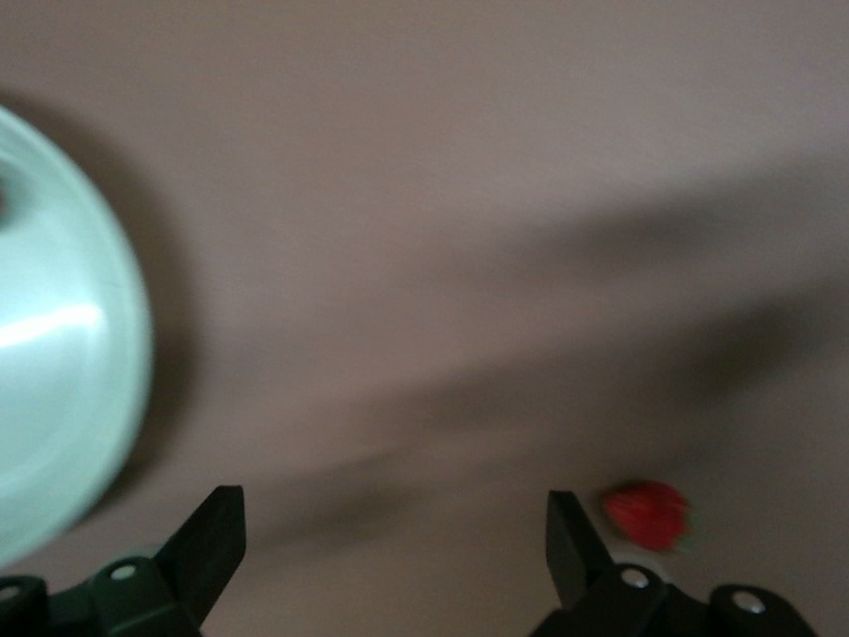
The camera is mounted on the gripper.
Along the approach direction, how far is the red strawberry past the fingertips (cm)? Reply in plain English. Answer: About 7.0 centimeters.
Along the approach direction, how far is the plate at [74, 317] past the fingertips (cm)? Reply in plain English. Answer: About 5.3 centimeters.
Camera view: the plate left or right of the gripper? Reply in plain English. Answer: The plate? left.
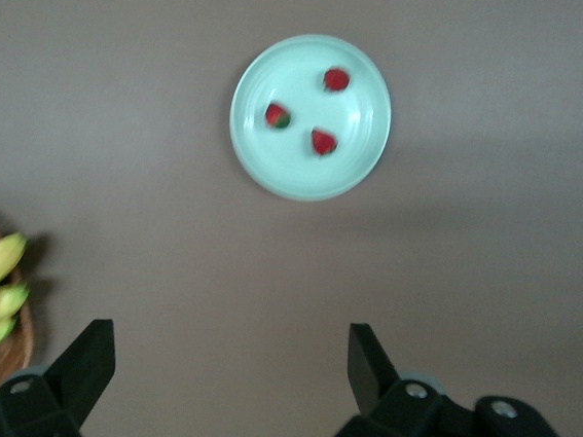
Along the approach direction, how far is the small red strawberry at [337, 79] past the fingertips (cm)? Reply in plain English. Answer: About 34.0 centimeters.
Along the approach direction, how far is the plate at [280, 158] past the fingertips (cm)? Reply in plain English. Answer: About 36.6 centimeters.
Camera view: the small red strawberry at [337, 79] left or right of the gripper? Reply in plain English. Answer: The small red strawberry at [337, 79]? right.
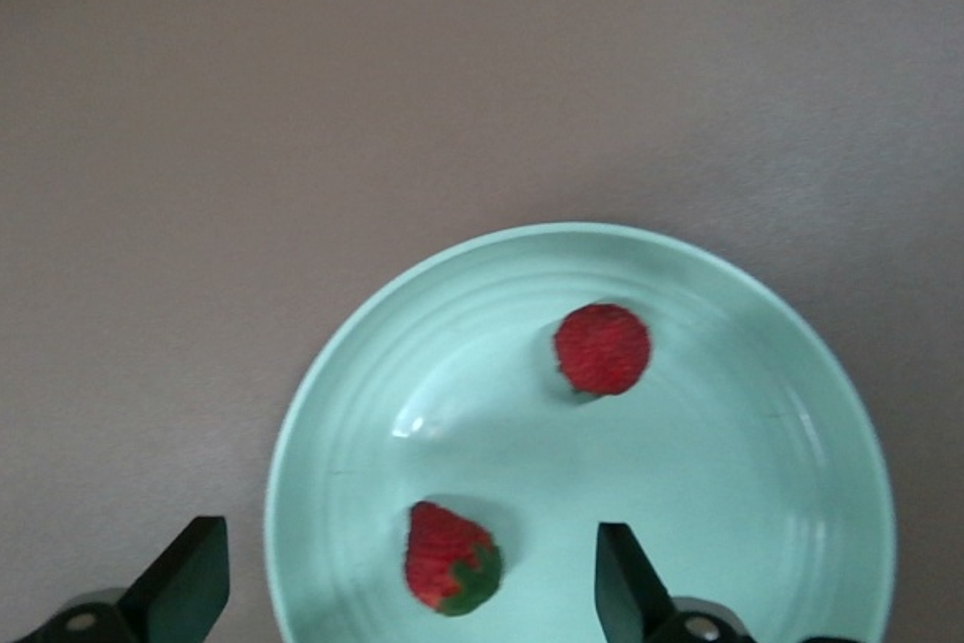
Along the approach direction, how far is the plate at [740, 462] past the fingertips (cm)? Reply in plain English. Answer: About 5.2 centimeters.
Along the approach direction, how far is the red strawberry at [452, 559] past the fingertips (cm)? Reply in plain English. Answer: About 3.0 centimeters.
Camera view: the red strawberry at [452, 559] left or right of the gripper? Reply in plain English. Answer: The red strawberry at [452, 559]? right.
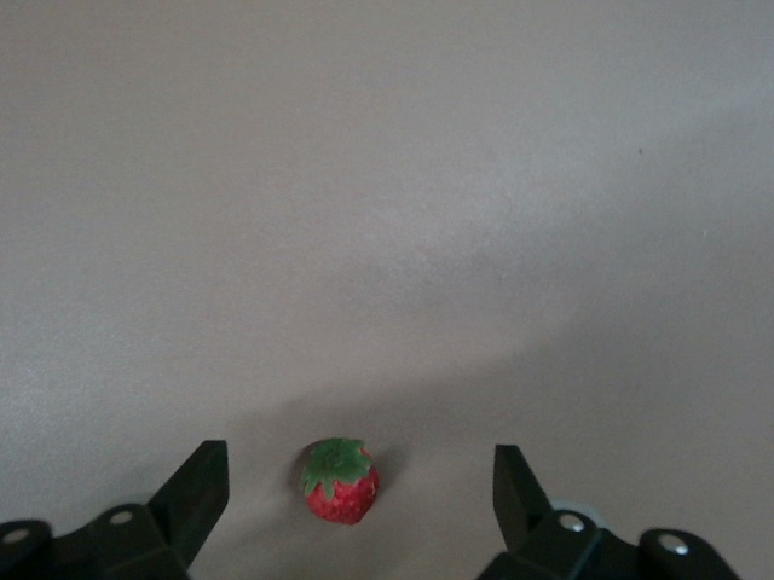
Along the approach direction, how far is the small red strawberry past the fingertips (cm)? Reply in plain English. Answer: About 1.6 centimeters.
